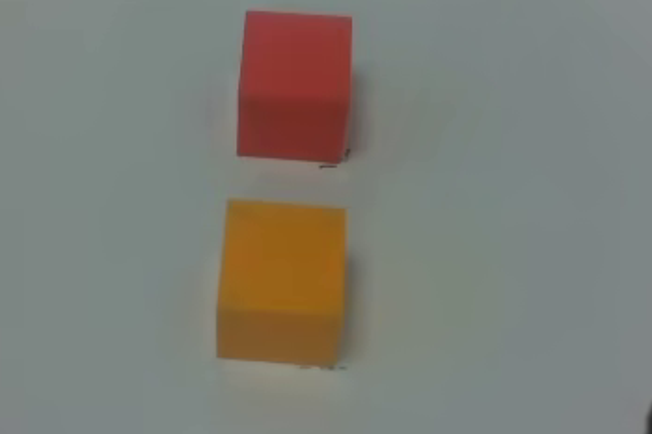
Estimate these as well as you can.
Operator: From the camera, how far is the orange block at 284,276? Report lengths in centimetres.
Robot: I'd estimate 36.7 cm.
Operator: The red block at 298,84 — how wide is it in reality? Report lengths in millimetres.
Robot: Roughly 40 mm.
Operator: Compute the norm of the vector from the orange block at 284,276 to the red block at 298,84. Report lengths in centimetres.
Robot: They're about 7.9 cm apart.
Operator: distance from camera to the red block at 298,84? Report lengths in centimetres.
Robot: Maybe 41.0 cm.
